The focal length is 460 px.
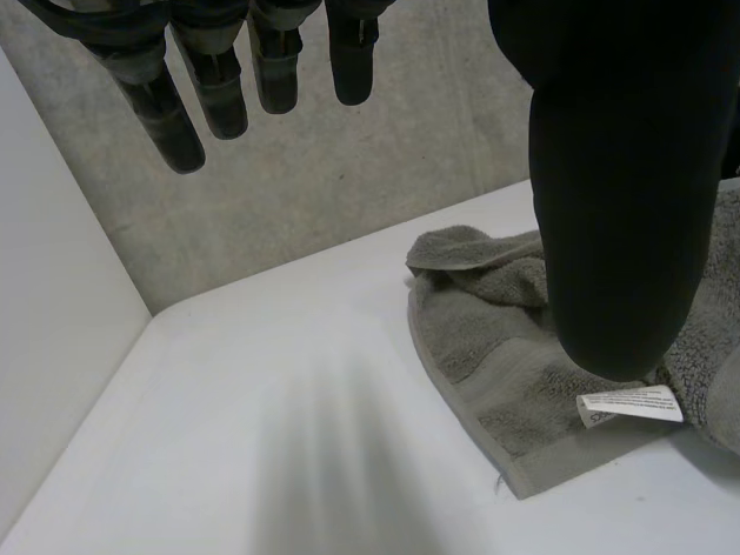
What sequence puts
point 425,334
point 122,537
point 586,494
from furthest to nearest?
point 425,334, point 122,537, point 586,494

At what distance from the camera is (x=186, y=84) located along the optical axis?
2.072ft

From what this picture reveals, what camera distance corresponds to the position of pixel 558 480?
0.257m

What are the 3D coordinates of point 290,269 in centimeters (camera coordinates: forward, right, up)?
(70.9, -12.2, 1.2)

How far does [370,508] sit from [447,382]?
0.117 m

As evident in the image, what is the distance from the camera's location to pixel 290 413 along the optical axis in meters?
0.396

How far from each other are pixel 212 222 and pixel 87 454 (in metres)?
0.372

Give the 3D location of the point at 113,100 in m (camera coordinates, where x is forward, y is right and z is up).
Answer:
(0.628, -0.350, 0.242)

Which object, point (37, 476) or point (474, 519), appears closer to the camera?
point (474, 519)

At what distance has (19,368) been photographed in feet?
1.396

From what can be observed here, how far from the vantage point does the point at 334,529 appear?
27.6 cm

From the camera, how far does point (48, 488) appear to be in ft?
1.301

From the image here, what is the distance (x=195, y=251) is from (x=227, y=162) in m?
0.146

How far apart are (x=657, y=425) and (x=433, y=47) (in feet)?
1.909

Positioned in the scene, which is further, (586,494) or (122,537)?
(122,537)

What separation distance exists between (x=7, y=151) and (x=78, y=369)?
263mm

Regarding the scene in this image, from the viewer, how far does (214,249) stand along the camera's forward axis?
71.7 centimetres

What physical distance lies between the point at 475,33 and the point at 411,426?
0.581m

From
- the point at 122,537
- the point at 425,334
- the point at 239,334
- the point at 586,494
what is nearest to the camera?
the point at 586,494

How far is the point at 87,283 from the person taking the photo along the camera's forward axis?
1.907 ft

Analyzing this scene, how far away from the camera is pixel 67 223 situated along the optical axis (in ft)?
1.927

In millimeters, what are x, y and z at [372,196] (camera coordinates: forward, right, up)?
(725, 4, 126)

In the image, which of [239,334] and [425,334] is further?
[239,334]
